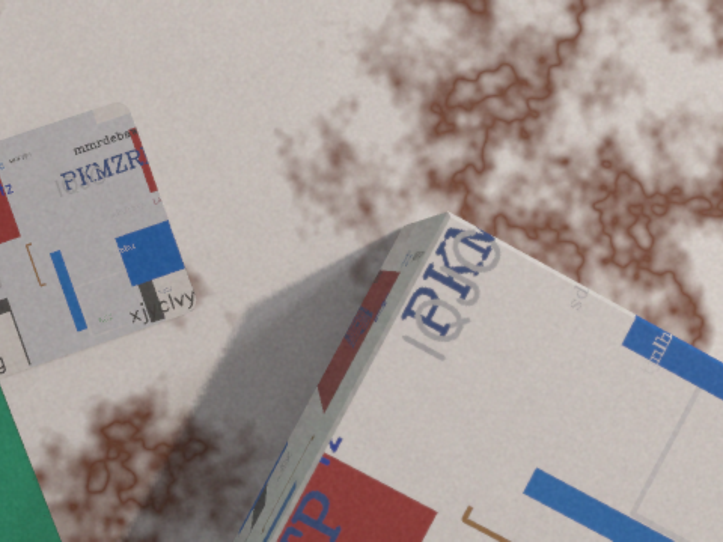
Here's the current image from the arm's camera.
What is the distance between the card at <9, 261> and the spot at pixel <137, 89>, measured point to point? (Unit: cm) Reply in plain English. The direct distance between the card at <9, 261> and the spot at pixel <137, 89> works out to 5.2cm.
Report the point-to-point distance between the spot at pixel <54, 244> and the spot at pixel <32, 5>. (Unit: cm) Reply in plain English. The distance separating the spot at pixel <54, 244> and the spot at pixel <32, 5> is roughly 5.8cm.
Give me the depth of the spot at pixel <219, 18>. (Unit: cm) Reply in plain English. Seen from the camera, the spot at pixel <219, 18> lies at a depth of 21.0cm.
